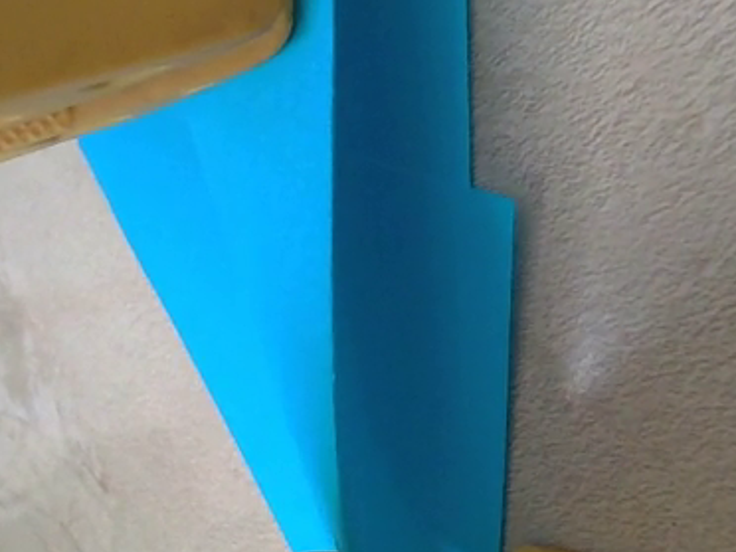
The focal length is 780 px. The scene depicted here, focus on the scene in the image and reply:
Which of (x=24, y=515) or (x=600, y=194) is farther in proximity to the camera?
(x=24, y=515)

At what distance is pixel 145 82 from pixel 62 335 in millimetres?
150

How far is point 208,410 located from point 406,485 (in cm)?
6.9

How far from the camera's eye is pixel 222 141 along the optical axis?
8.8 centimetres

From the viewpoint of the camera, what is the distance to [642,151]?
6.9 cm

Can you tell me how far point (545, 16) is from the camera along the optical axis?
0.074 metres

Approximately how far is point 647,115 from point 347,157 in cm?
2.8

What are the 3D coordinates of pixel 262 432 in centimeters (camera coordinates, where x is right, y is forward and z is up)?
(-1.5, 10.9, -2.2)

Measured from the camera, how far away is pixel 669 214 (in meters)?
0.068

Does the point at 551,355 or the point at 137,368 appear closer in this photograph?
the point at 551,355

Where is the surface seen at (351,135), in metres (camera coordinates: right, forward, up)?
(-0.001, 0.074, 0.013)

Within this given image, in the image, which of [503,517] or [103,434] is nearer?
[503,517]

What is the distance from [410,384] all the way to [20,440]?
0.206 meters

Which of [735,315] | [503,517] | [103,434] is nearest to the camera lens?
[735,315]

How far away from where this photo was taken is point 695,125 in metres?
0.065

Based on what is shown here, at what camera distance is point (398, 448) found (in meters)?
0.084

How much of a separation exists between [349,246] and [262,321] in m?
0.020

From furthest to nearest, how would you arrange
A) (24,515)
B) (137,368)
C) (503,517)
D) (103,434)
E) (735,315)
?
(24,515)
(103,434)
(137,368)
(503,517)
(735,315)

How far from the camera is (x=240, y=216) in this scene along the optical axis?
9.0 centimetres

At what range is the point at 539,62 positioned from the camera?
0.076 metres

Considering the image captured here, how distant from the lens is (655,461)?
7.4cm

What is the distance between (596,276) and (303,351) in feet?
0.106

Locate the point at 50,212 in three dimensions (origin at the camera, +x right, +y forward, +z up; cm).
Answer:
(-7.3, 18.5, 1.4)
